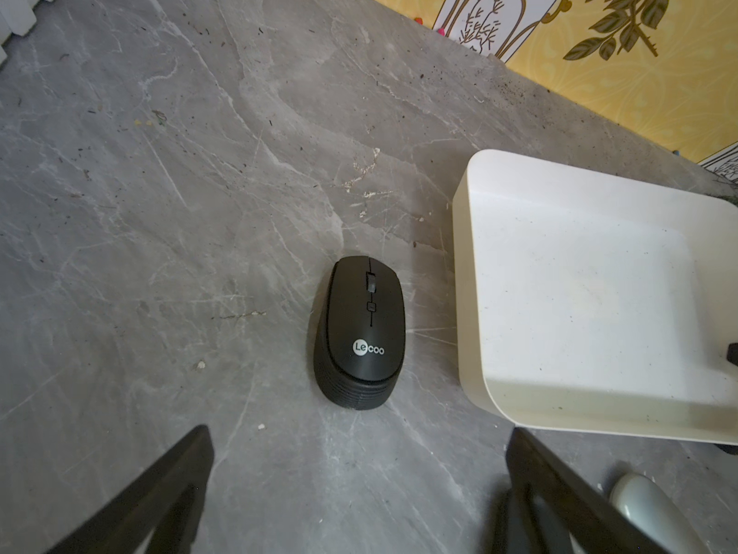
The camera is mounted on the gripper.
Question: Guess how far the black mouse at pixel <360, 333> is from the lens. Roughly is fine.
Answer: around 8 in

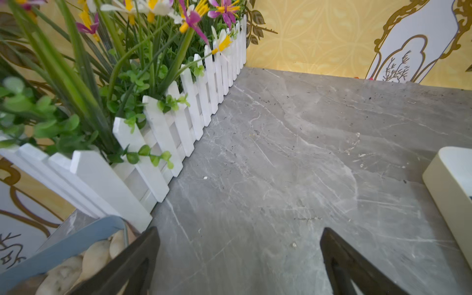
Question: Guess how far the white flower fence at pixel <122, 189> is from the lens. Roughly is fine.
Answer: around 6 in

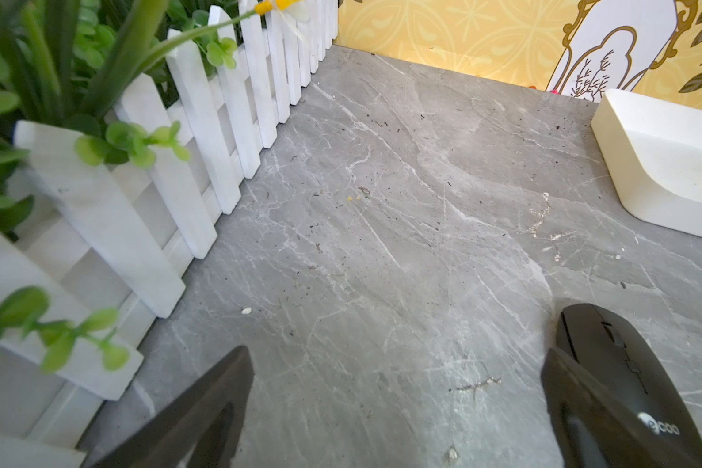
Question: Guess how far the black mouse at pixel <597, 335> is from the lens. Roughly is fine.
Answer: around 7 in

